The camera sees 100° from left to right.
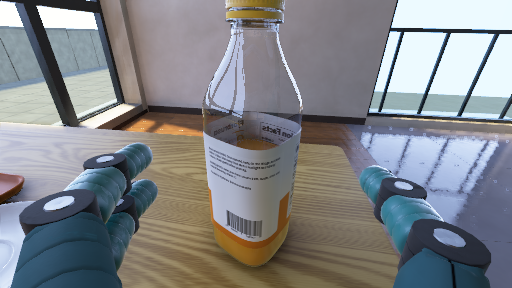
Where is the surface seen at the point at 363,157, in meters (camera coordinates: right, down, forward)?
(0.958, 0.120, 1.939)

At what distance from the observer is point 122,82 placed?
2.670m

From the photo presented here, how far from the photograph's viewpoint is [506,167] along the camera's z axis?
1.840 meters

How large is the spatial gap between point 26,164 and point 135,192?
0.415m

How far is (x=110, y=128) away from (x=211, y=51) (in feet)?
4.473

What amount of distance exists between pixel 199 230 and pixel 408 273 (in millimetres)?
231

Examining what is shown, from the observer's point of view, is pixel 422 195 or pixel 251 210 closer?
pixel 422 195

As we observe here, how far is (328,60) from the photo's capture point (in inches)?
94.26

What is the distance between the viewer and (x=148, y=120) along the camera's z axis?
2635 millimetres

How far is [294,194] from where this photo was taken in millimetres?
316

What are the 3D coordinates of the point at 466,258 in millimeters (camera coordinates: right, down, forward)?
(61, 33, 63)

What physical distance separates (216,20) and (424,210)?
8.815 ft

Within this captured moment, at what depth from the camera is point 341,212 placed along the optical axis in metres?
0.286

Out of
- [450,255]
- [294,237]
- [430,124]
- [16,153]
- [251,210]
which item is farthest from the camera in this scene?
[430,124]

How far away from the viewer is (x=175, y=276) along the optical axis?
206 mm

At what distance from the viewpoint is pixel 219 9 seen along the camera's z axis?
230.0 cm

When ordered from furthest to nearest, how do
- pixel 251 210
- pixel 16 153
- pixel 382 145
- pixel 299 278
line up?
pixel 382 145
pixel 16 153
pixel 299 278
pixel 251 210

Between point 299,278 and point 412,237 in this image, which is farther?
point 299,278

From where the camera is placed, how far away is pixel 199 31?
7.930 feet

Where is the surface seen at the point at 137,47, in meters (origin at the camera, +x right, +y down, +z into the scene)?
(-1.401, -1.141, 2.573)

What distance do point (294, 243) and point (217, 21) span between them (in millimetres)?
2593

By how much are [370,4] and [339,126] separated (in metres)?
1.254

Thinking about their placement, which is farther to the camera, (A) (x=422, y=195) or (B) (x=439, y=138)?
(B) (x=439, y=138)
